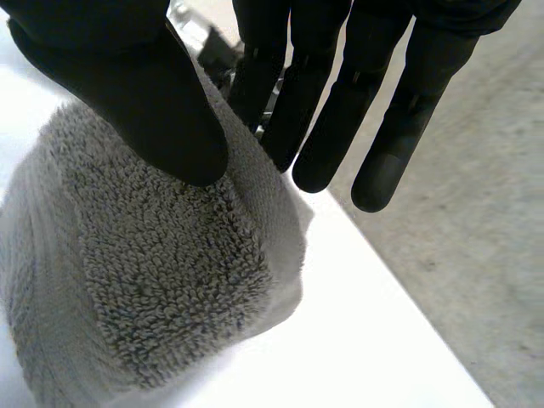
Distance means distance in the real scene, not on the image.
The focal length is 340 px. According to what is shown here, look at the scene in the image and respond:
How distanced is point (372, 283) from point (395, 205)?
216 mm

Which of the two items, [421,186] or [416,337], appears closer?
[416,337]

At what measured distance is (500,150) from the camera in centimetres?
62.6

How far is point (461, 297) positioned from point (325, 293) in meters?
0.38

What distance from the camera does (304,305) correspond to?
381 millimetres

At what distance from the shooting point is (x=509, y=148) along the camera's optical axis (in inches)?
24.31

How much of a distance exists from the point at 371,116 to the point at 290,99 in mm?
683

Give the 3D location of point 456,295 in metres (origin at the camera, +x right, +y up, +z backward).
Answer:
(0.368, -0.185, -0.654)

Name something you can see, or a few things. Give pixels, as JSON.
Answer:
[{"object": "towel", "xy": [145, 297]}]

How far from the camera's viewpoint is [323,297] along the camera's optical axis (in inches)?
16.63

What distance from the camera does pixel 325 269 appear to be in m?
0.48

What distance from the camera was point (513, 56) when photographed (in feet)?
2.04

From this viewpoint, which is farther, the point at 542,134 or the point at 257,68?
the point at 542,134

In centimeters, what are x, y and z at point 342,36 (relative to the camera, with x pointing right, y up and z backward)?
(17.8, 40.3, -81.2)

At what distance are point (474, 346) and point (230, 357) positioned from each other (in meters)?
0.58

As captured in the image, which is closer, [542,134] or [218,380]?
[218,380]

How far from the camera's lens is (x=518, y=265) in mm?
603

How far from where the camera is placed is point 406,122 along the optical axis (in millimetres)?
119
